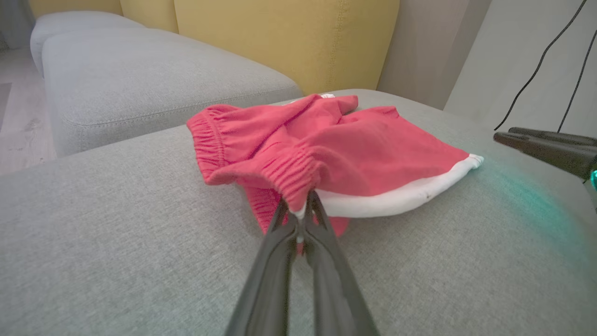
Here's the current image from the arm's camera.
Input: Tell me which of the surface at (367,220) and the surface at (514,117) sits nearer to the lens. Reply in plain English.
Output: The surface at (367,220) is in front.
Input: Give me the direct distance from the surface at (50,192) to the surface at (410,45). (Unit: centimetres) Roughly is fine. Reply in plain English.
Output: Straight line: 92cm.
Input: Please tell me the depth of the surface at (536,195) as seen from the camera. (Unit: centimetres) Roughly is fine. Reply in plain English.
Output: Looks like 26cm.
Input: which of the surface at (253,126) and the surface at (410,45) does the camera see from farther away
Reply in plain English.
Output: I'd go with the surface at (410,45).
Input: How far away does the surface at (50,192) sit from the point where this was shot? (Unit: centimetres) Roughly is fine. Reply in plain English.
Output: It's about 18cm away.
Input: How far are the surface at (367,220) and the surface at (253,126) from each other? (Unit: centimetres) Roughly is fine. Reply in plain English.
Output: It comes to 11cm.
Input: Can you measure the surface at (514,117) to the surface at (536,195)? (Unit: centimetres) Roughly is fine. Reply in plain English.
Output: About 78cm apart.
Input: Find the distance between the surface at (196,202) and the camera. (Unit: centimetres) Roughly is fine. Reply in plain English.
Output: Estimated at 18cm.
